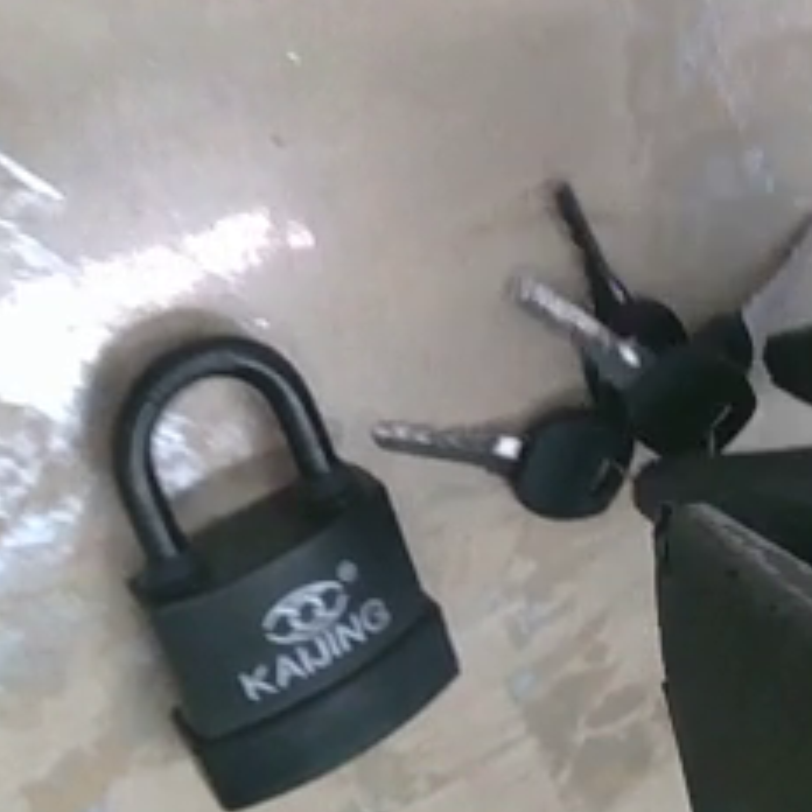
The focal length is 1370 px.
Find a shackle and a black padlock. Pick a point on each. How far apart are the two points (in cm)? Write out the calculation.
Shackle: at (253, 362), depth ≈ 25.7 cm
Black padlock: at (292, 614), depth ≈ 25.7 cm
Difference across the image ≈ 4.8 cm
Depth difference = 25.7 − 25.7 = 0.0 cm
Distance = √(difference across the image² + depth difference²) = √(4.8² + 0.0²) = 4.8 cm
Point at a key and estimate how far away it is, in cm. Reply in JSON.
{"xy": [565, 463], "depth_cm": 30.2}
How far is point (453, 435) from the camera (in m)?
0.295
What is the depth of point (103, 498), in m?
0.263
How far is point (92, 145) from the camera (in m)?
0.245
